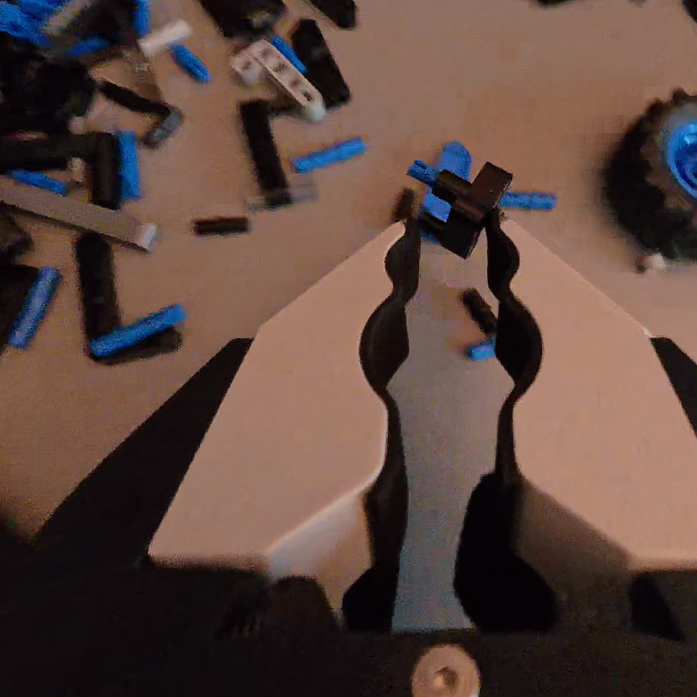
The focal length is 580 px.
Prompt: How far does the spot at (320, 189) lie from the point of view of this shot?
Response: Approx. 194 millimeters

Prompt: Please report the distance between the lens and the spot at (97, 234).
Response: Approx. 186 millimeters

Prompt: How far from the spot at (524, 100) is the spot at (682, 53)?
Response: Approx. 70 millimeters

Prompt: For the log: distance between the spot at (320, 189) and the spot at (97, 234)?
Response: Approx. 67 millimeters

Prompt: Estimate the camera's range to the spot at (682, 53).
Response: Approx. 197 millimeters

